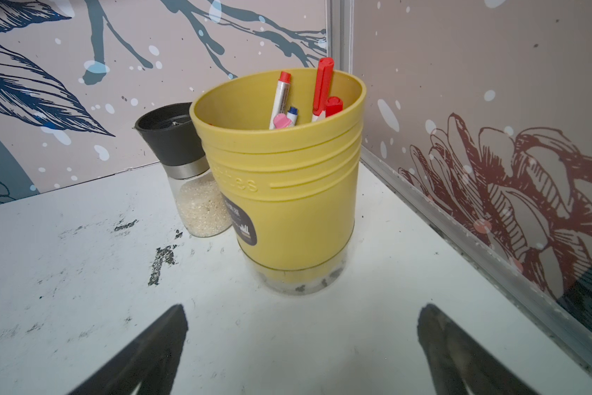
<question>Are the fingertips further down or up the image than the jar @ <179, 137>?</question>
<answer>In the image, the fingertips appear further down.</answer>
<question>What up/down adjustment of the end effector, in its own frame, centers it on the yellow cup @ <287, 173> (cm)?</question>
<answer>You'd move 3 centimeters up.</answer>
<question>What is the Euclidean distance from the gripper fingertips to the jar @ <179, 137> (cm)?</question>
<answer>The jar @ <179, 137> is 18 centimeters away.</answer>
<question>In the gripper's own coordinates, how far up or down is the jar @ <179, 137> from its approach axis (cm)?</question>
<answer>It's 3 centimeters up in the gripper's frame.</answer>
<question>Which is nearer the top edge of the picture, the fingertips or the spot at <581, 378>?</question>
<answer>The fingertips are closer to the top edge than the spot at <581, 378>.</answer>
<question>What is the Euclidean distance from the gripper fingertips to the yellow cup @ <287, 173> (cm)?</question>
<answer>The yellow cup @ <287, 173> is 6 centimeters away.</answer>
